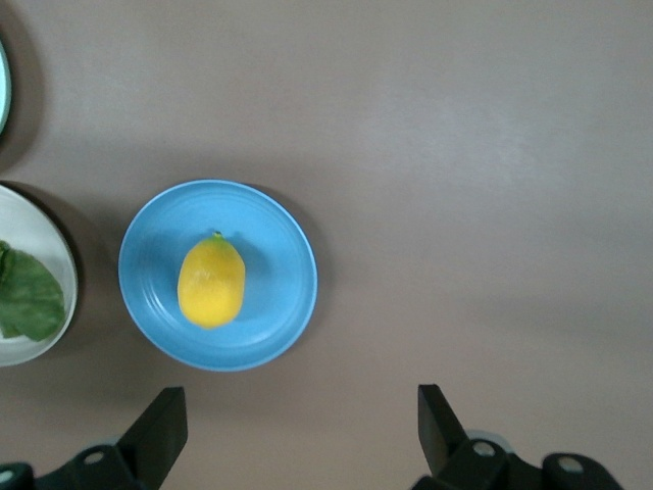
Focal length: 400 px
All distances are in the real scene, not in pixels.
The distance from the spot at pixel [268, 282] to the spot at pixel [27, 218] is 25 centimetres.
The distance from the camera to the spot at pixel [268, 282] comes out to 41 centimetres.
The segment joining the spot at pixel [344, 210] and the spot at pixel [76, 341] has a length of 33 centimetres.
